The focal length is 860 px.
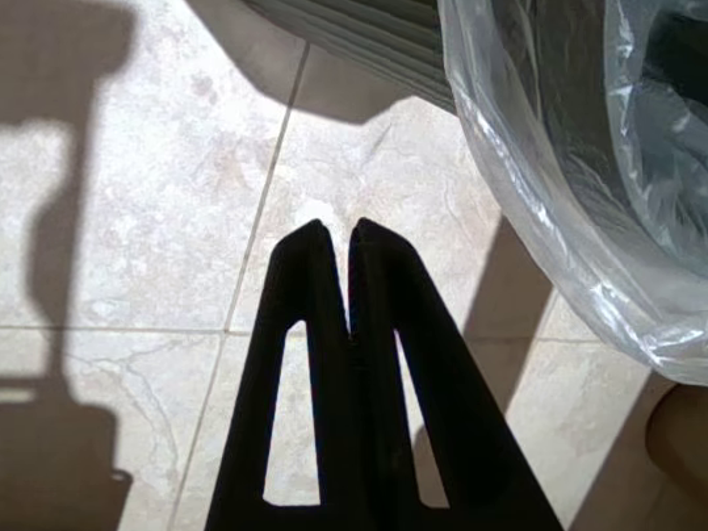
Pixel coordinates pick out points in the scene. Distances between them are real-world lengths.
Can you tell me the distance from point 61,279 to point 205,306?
104mm

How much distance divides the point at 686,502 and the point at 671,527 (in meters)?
0.039

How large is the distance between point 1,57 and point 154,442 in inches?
11.60

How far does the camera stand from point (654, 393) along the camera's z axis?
925mm

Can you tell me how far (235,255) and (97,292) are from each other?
9.6cm

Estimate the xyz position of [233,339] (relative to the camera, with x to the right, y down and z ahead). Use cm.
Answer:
(-8.9, 5.2, 60.3)

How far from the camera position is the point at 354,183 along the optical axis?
59.6 centimetres

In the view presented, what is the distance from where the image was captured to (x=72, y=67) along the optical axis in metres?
0.463

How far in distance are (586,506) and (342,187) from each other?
545 mm

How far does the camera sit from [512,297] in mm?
733

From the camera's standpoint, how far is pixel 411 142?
60.7cm

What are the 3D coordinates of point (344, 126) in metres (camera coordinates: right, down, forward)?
(-0.009, -0.092, 0.572)

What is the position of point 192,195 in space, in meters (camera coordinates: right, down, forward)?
(-0.105, -0.045, 0.536)

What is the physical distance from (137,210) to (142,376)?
12.4 centimetres

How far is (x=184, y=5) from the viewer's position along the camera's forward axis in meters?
0.480

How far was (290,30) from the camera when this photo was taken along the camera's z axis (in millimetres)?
499

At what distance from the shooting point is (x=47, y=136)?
471 mm

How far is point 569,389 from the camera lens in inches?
32.89
